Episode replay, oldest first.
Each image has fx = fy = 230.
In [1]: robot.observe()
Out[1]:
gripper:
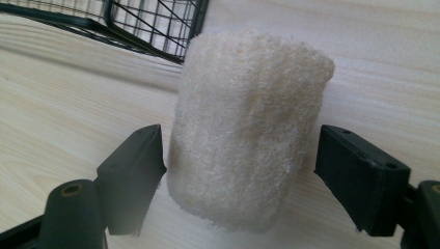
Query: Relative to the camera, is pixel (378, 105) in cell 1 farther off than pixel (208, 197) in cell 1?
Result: yep
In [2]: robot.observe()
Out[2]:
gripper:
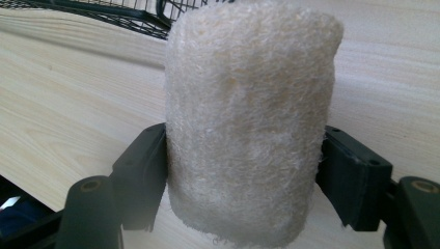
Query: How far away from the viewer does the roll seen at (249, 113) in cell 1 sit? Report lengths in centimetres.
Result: about 6.9 cm
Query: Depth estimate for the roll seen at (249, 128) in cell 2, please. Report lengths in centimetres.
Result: about 6.7 cm
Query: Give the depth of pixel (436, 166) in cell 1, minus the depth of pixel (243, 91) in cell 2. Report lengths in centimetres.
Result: 5.4 cm
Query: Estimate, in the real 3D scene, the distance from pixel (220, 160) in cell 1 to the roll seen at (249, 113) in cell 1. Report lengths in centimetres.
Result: about 1.8 cm
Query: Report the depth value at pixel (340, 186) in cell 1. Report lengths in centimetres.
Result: about 8.1 cm
